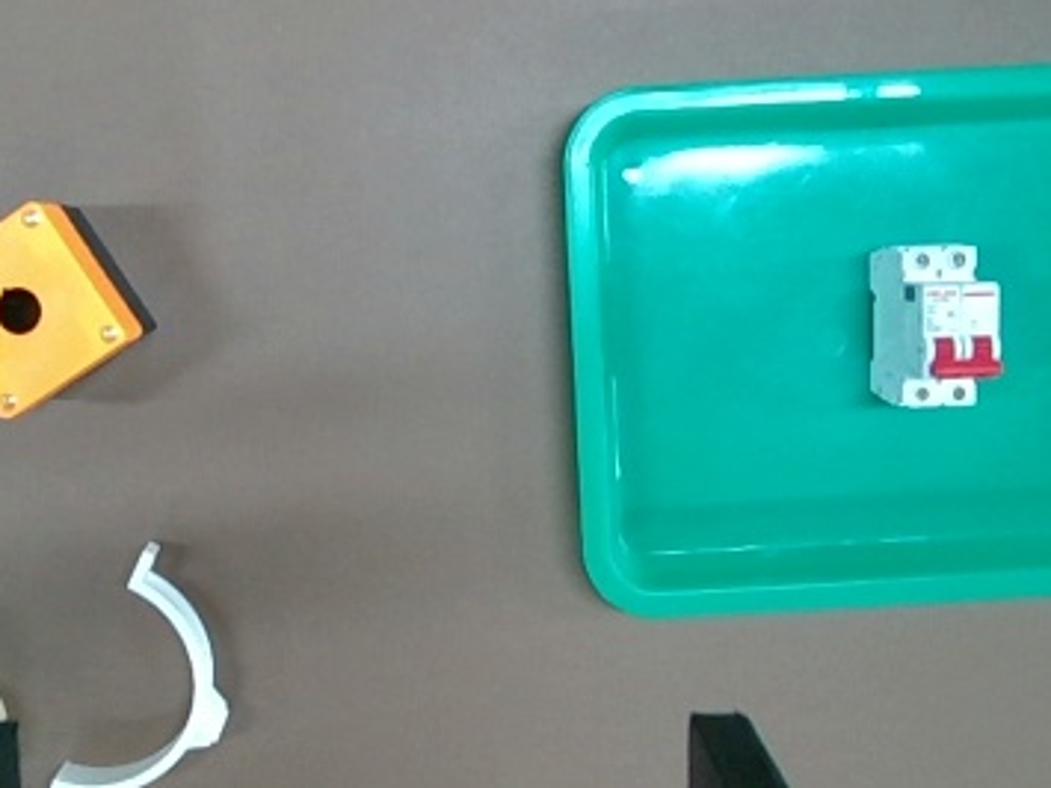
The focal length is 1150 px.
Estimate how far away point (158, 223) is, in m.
0.592
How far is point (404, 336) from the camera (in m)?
0.596
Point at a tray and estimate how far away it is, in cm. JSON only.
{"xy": [750, 478], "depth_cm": 59.8}
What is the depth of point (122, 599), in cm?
60.7
